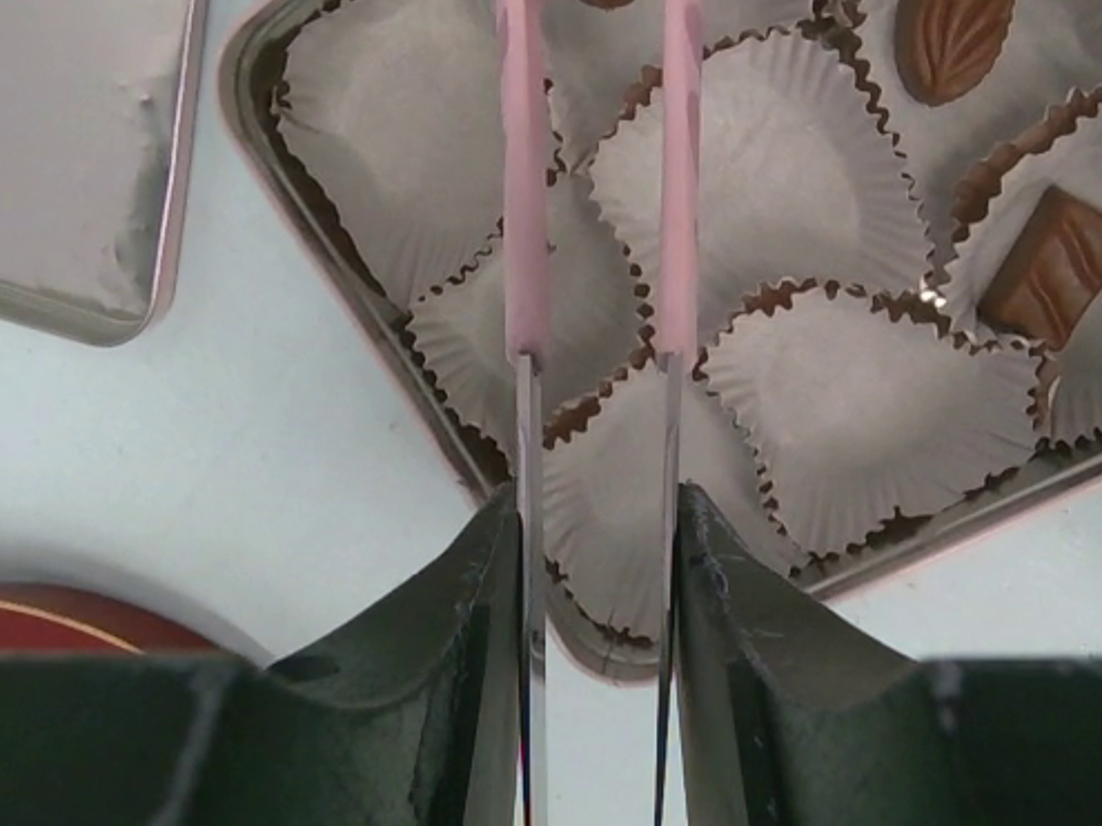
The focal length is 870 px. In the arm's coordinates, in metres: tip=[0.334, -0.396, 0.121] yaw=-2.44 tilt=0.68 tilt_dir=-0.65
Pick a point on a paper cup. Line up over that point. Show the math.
Paper cup: pixel (807, 197)
Going straight down, the gripper lands at: (659, 394)
Error right in the image ~ 0.036 m
Error up in the image ~ 0.050 m
Image right, in the arm's axes = (cos(yaw), sin(yaw)) = (cos(-2.44), sin(-2.44)) = (-0.764, -0.645)
Image up, in the arm's axes = (-sin(yaw), cos(yaw)) = (0.645, -0.764)
Move = error right * image right + error up * image up = 0.036 * (-0.764, -0.645) + 0.050 * (0.645, -0.764) = (0.005, -0.061) m
Goal = tip + move = (0.334, -0.396) + (0.005, -0.061) = (0.339, -0.457) m
Distance to move = sqrt(0.005**2 + (-0.061)**2) = 0.061 m
Already lined up (within 0.02 m)? 0.061 >= 0.02, so no
